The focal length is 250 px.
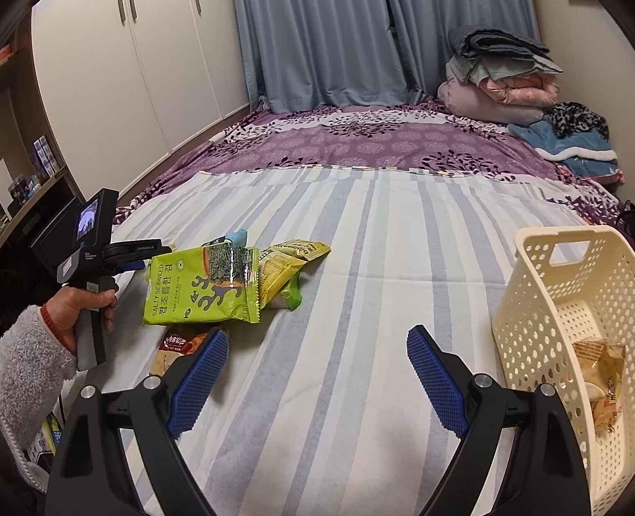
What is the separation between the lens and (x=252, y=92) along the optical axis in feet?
4.148

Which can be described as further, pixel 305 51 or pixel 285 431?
pixel 305 51

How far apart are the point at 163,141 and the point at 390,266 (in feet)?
3.359

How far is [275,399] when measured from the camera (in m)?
0.195

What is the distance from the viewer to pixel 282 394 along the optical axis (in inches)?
7.83

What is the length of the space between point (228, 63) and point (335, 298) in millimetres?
1496

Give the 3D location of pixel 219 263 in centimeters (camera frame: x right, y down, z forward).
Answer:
(-9.7, 0.5, 23.8)

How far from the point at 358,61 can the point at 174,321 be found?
4.862 feet

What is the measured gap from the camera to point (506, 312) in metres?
0.167

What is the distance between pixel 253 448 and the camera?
16.1cm

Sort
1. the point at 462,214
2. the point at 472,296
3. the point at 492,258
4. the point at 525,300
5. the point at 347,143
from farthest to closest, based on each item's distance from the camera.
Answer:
1. the point at 347,143
2. the point at 462,214
3. the point at 492,258
4. the point at 472,296
5. the point at 525,300

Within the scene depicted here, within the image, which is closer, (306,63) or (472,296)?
(472,296)

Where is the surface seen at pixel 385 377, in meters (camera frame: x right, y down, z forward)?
(0.059, 0.102, 0.195)

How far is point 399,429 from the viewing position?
15.9 cm

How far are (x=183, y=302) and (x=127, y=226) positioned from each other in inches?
19.29

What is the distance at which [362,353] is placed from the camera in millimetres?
218

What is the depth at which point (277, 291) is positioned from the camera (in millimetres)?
258

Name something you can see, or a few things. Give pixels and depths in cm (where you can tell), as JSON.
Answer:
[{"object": "cream perforated basket", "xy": [536, 317]}, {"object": "striped sheet", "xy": [359, 243], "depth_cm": 33.3}, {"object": "purple floral cover", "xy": [359, 135], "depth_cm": 88.3}, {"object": "tan snack packet", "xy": [603, 379]}, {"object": "shelf", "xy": [31, 205]}, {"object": "green seaweed pack", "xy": [203, 290], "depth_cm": 22.9}]
